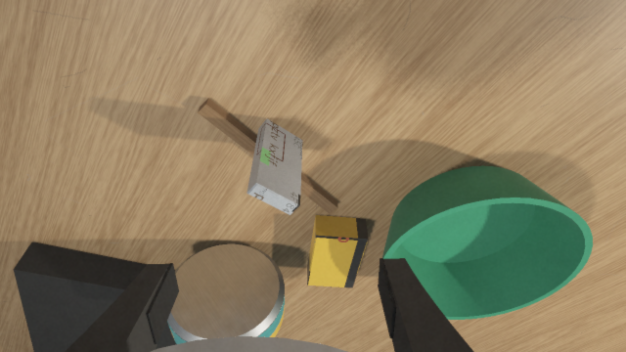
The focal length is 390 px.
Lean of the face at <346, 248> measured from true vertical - 90 deg
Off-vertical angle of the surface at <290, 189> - 0 deg
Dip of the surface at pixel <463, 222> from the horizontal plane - 0 deg
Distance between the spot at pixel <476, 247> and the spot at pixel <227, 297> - 19.6cm
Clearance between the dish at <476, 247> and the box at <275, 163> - 7.3cm
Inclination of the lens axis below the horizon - 48 deg
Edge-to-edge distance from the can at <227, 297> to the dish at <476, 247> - 6.9cm
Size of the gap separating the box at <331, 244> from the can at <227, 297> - 2.1cm
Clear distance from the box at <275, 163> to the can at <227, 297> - 9.5cm
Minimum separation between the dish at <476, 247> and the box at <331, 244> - 1.2cm
